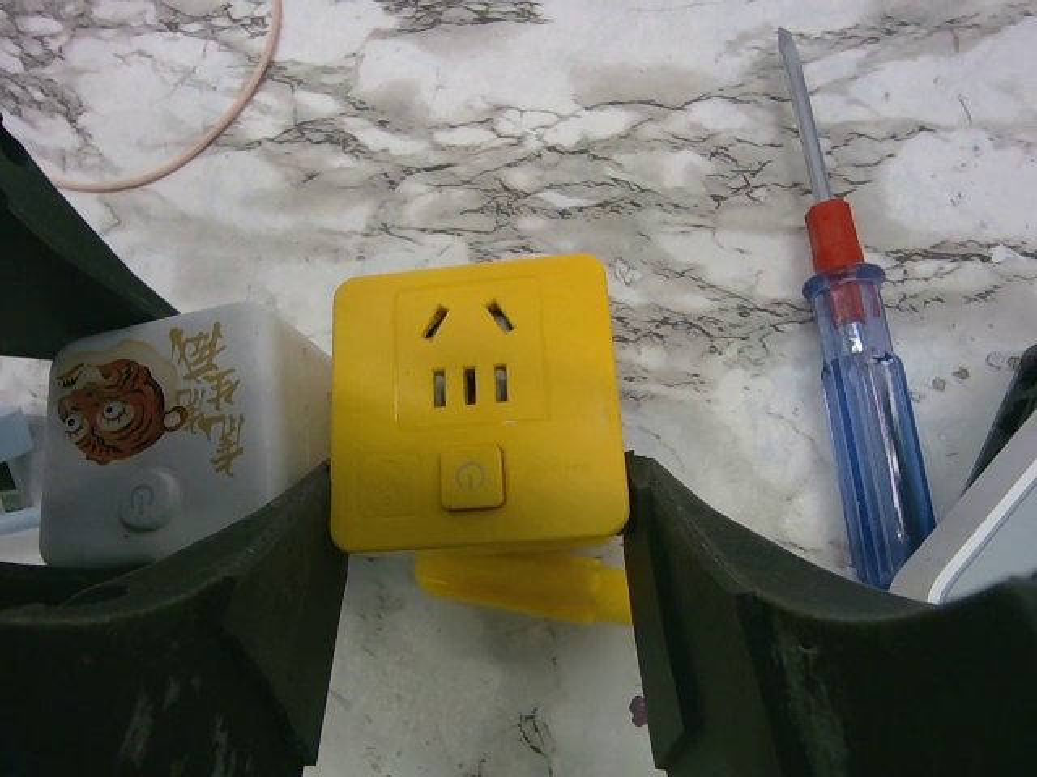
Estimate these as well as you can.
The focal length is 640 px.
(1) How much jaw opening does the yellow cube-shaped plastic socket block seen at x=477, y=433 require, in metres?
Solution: 0.058 m
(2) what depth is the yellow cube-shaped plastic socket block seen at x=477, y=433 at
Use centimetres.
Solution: 12.5 cm
